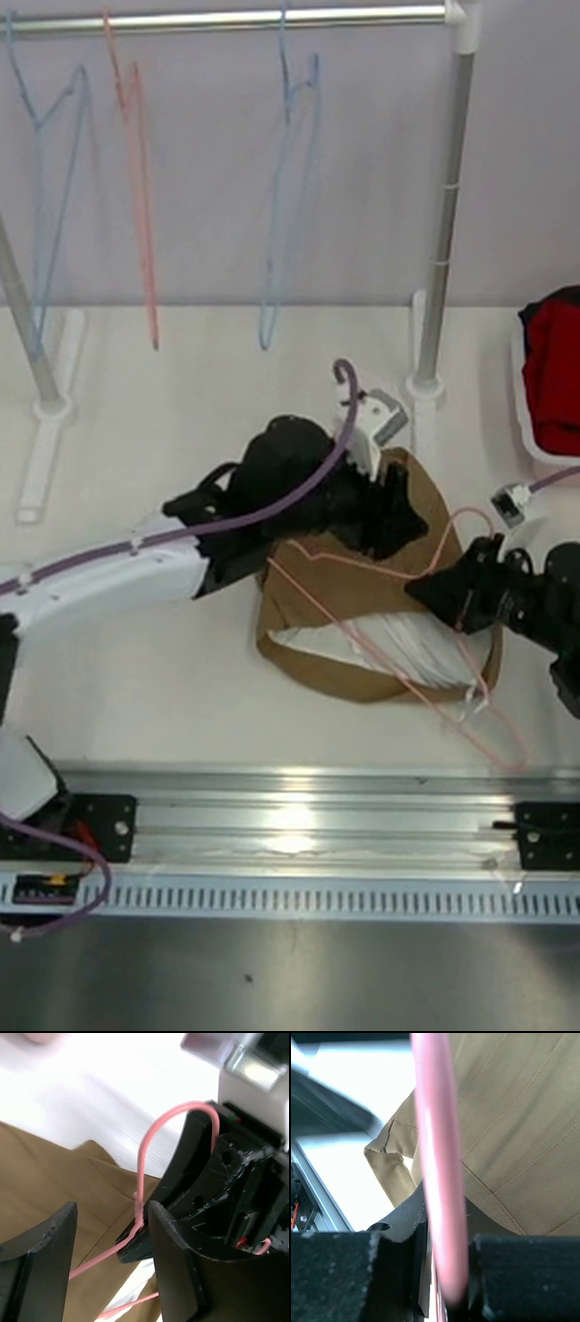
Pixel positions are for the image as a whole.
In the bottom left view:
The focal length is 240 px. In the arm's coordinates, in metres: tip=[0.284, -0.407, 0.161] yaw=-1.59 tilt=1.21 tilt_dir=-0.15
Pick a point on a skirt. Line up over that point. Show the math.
Skirt: at (11, 1171)
Spot straight below the gripper: (73, 1225)
Error right in the picture: about -0.073 m
Error up in the picture: about 0.051 m
Picture right, in the arm's axes = (cos(yaw), sin(yaw)) = (cos(-1.59), sin(-1.59)) = (-0.019, -1.000)
Picture up, in the arm's axes = (-sin(yaw), cos(yaw)) = (1.000, -0.019)
Move = error right * picture right + error up * picture up = -0.073 * (-0.019, -1.000) + 0.051 * (1.000, -0.019) = (0.052, 0.072) m
Target = tip + move = (0.284, -0.407) + (0.052, 0.072) = (0.336, -0.335) m
Length of the move = sqrt(0.052^2 + 0.072^2) = 0.089 m
Lined up to begin with (within 0.02 m)? 0.089 >= 0.02, so no
